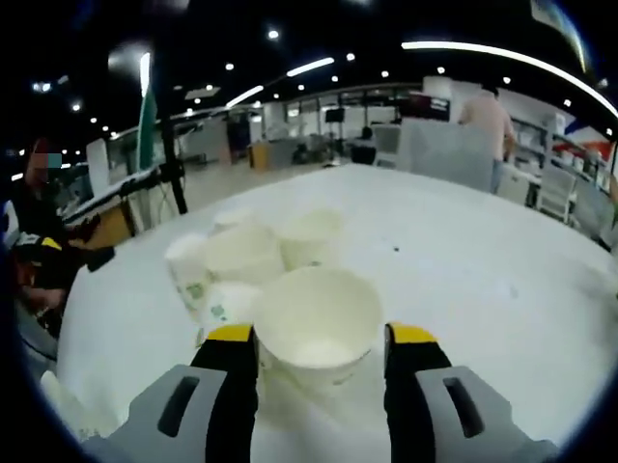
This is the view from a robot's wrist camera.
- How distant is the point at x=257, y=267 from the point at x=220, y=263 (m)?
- 0.03 m
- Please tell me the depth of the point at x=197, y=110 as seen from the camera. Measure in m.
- 4.30 m
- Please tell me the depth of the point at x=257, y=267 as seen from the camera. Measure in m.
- 0.16 m
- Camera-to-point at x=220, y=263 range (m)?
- 0.16 m
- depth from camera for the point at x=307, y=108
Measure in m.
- 4.99 m
